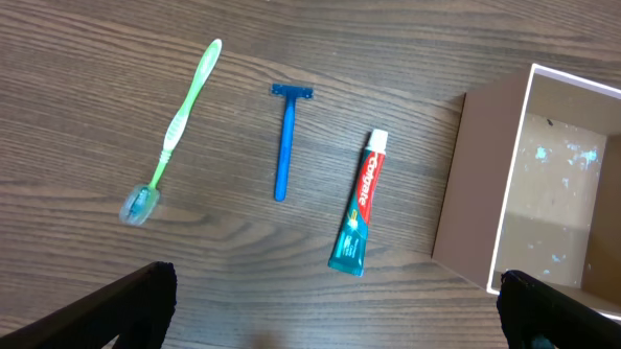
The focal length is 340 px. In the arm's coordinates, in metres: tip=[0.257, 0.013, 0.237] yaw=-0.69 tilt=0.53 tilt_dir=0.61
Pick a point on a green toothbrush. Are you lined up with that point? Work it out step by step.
Green toothbrush: pixel (140, 203)
Spot straight below the gripper: (295, 208)
Gap right in the picture ≈ -0.136 m
Gap up in the picture ≈ 0.007 m
Picture right, in the arm's axes = (cos(yaw), sin(yaw)) = (cos(-0.69), sin(-0.69)) = (0.771, -0.637)
Picture up, in the arm's axes = (-sin(yaw), cos(yaw)) = (0.637, 0.771)
Move = gap right × picture right + gap up × picture up = -0.136 × (0.771, -0.637) + 0.007 × (0.637, 0.771) = (-0.100, 0.092) m
New position = tip + move = (0.257, 0.013) + (-0.100, 0.092) = (0.157, 0.105) m
Distance to move = √((-0.100)² + 0.092²) = 0.136 m
Lined up (within 0.02 m)? 0.136 ≥ 0.02, so no
